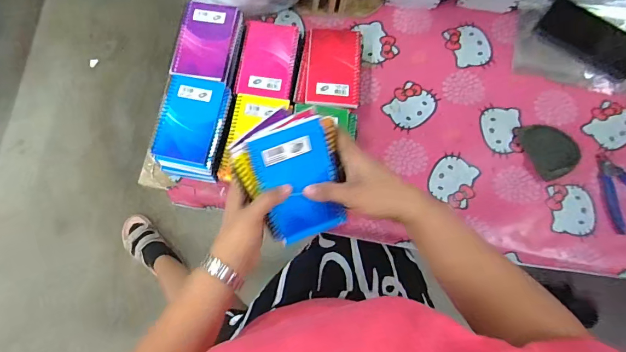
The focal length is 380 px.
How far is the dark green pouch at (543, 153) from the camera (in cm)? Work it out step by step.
Edge pixels: (524, 126), (558, 179)
Real span ≈ 9.7 cm
Apparent span = sqrt((558 - 524)^2 + (179 - 126)^2) = 63 px
Depth = focal length * real span / apparent span = 380 * 9.7 / 63 = 58.5 cm
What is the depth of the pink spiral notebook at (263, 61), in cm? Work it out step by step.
Edge pixels: (270, 22), (260, 96)
Real span ≈ 11.9 cm
Apparent span = sqrt((270 - 260)^2 + (96 - 22)^2) = 75 px
Depth = focal length * real span / apparent span = 380 * 11.9 / 75 = 60.3 cm
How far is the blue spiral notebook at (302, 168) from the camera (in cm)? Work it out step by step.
Edge pixels: (283, 123), (321, 233)
Real span ≈ 13.2 cm
Apparent span = sqrt((321 - 283)^2 + (233 - 123)^2) = 116 px
Depth = focal length * real span / apparent span = 380 * 13.2 / 116 = 43.2 cm
